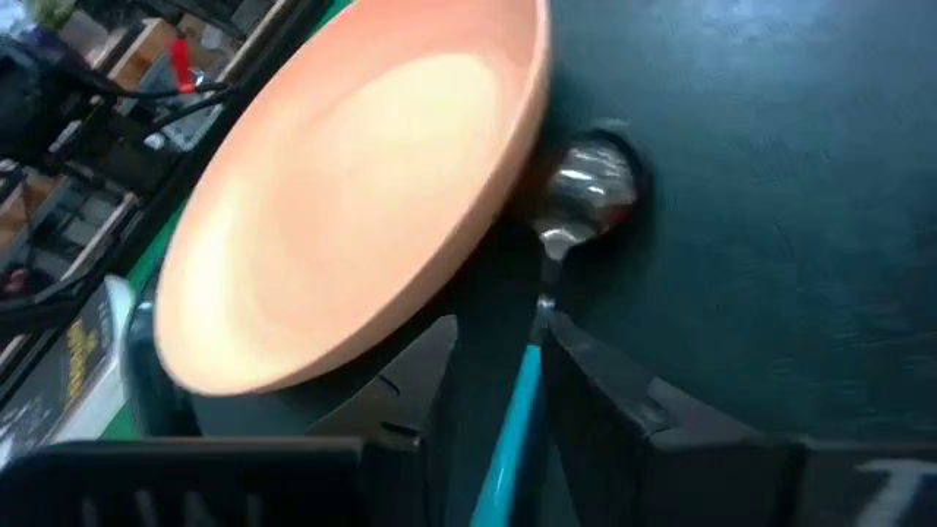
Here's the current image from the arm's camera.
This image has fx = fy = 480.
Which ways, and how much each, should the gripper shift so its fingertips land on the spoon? Right 2.9 centimetres; up 2.5 centimetres; forward 5.2 centimetres
